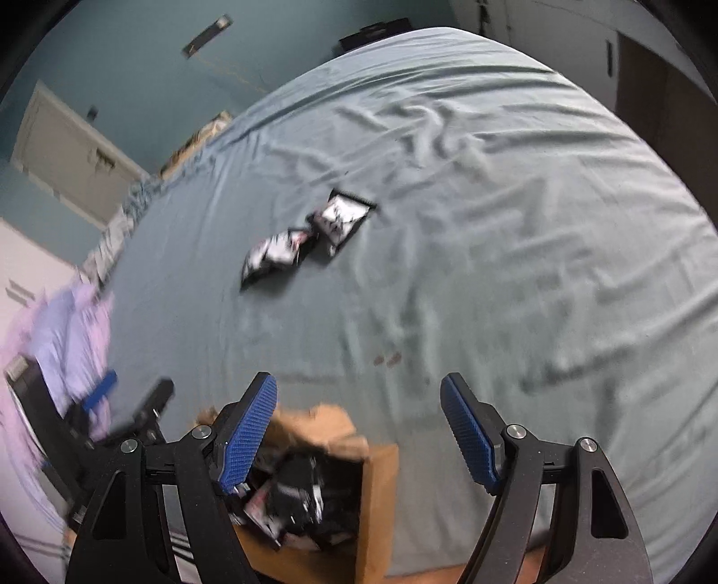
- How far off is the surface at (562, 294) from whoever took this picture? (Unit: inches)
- 7.5 in
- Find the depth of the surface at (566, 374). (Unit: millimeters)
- 169 mm
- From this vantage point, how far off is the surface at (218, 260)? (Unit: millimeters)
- 411 mm
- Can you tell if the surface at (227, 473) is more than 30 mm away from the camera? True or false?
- true
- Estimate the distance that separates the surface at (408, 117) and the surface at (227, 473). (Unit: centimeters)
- 44.7 cm
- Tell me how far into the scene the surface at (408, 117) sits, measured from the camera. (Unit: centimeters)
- 34.5 cm
